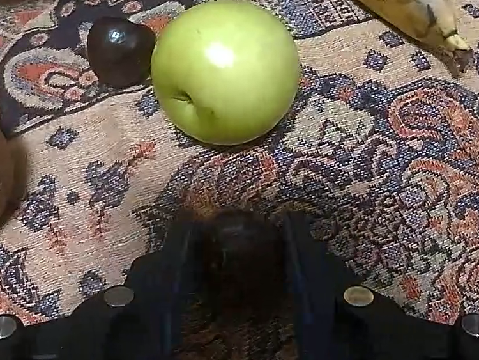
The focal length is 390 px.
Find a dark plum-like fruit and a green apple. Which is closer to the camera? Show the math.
Dark plum-like fruit: at (119, 59), depth ≈ 14.2 cm
Green apple: at (227, 71), depth ≈ 11.2 cm
Comparison: 11.2 < 14.2
Answer: green apple
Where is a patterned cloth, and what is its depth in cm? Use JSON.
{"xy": [402, 137], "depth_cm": 14.1}
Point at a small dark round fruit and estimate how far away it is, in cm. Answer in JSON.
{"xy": [243, 259], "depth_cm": 10.6}
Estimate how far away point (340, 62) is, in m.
0.154
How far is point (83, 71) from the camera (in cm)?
15.9
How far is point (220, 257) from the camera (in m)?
0.107
